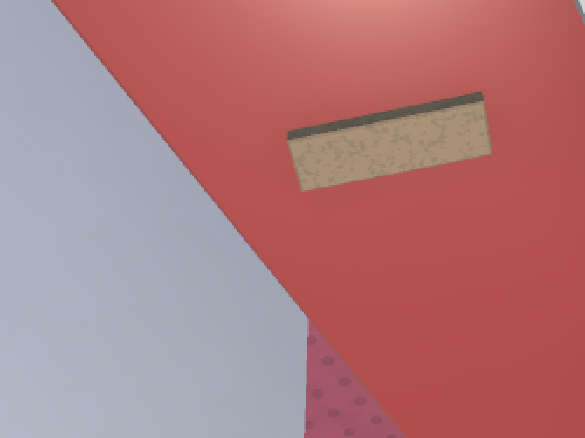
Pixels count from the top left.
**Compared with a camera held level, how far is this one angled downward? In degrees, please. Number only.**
57

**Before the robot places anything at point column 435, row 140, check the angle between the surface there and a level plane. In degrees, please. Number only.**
0

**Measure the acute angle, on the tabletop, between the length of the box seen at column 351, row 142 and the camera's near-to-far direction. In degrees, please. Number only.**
72

